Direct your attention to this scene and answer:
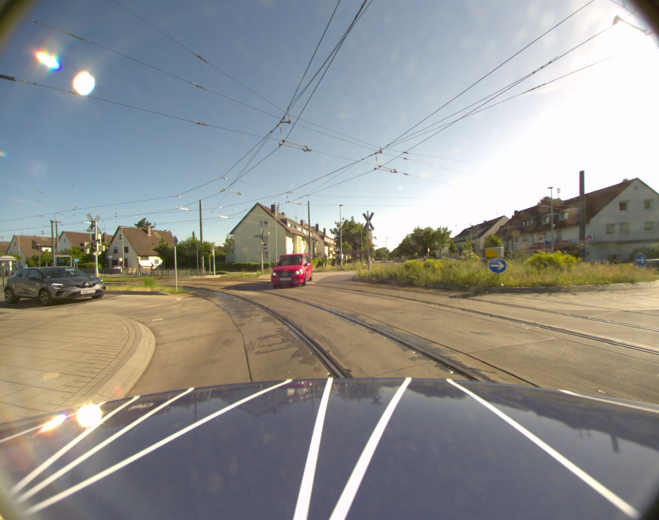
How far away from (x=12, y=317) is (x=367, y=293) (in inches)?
471

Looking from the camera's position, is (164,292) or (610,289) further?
(164,292)

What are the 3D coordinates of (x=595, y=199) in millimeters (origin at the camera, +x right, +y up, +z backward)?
(36317, 8664, -31713)

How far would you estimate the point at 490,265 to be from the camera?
914 centimetres

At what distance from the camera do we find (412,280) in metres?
11.8

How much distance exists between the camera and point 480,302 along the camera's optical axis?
7621 millimetres

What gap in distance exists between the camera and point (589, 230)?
1175 inches

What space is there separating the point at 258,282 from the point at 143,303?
787 cm

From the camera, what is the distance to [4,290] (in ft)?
33.5

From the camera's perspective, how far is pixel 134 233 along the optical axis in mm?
51508

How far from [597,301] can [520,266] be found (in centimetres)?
454

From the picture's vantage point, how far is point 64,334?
521 cm

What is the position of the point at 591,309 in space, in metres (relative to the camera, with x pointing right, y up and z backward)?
(6.86, -1.25, -6.09)

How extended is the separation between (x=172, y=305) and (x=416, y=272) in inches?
452

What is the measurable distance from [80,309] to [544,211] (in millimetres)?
59158

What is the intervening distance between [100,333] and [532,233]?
5461 centimetres

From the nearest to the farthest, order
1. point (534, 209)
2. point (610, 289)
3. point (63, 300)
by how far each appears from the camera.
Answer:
point (610, 289) → point (63, 300) → point (534, 209)

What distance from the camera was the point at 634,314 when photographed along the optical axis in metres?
5.53

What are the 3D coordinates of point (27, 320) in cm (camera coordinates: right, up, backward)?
(-881, -169, -673)

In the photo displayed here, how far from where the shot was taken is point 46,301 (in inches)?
369

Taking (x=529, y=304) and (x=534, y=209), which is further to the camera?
(x=534, y=209)

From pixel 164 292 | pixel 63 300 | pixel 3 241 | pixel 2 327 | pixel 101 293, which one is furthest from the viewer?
pixel 3 241

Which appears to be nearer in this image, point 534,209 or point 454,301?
point 454,301
